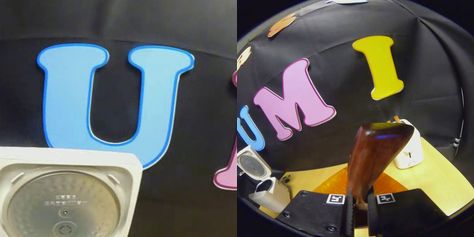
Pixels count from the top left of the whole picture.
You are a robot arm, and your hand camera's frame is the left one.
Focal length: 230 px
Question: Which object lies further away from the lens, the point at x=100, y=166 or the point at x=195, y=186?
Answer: The point at x=195, y=186

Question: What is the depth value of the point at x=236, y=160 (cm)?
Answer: 43.2 centimeters

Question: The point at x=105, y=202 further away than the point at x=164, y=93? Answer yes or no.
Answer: No

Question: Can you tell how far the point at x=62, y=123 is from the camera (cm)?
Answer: 48.9 centimeters

